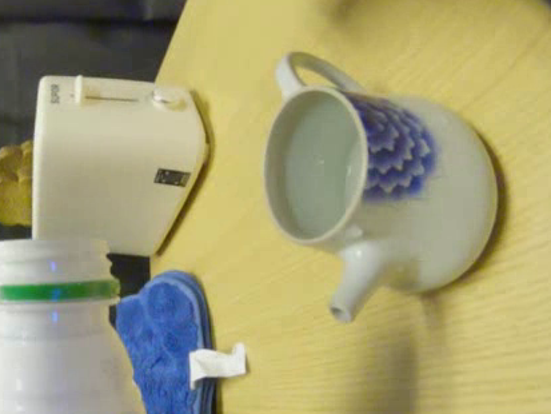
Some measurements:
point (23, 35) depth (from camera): 53.4 centimetres.
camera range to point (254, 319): 31.9 centimetres.
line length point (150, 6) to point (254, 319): 53.1 centimetres.
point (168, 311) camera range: 38.1 centimetres.
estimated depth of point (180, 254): 46.5 centimetres.
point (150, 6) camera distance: 57.7 centimetres.
